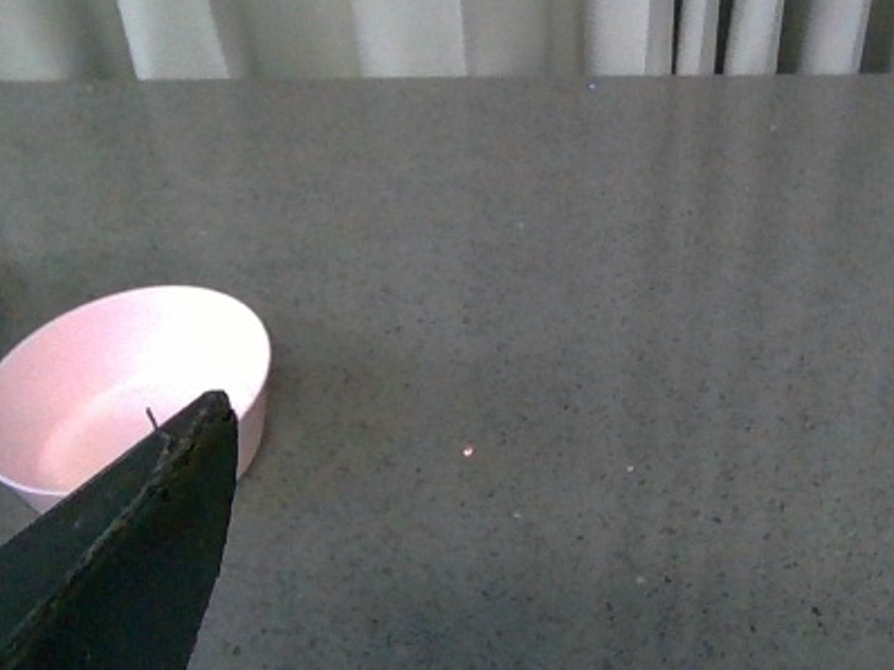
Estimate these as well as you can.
The remaining forward travel before the fingers are even with the bowl at pixel column 124, row 360 is 24.7 centimetres.
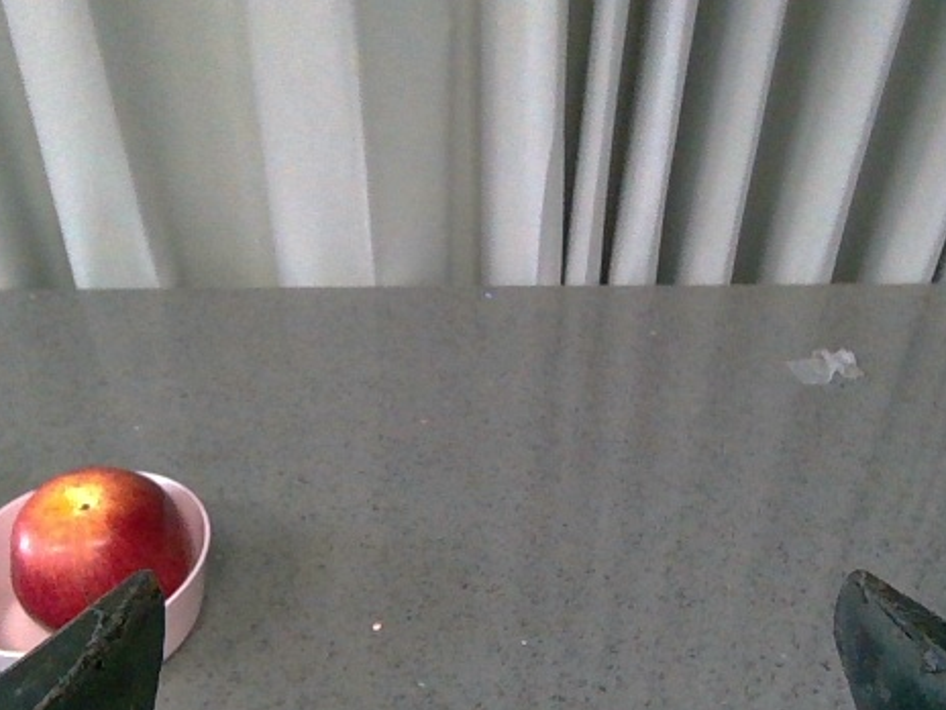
The remaining forward travel before the fingers are even with the apple at pixel column 98, row 525 is 19.9 centimetres.
